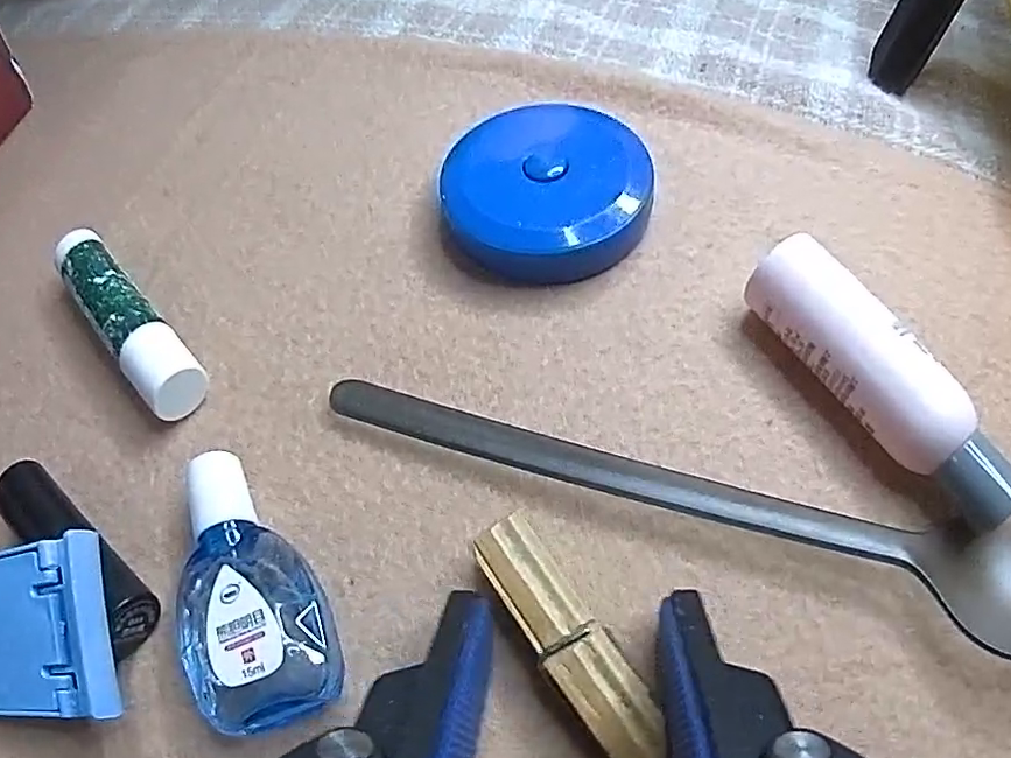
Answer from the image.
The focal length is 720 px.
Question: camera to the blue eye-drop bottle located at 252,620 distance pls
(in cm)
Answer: 11.3 centimeters.

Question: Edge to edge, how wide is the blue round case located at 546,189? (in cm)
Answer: 4.9 centimeters.

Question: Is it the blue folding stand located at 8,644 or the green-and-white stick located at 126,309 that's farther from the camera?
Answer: The green-and-white stick.

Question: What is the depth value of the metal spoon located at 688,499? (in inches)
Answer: 5.3 inches.

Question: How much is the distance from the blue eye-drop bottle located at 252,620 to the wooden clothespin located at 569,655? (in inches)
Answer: 2.2 inches.

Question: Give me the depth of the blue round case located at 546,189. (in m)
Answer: 0.154 meters.

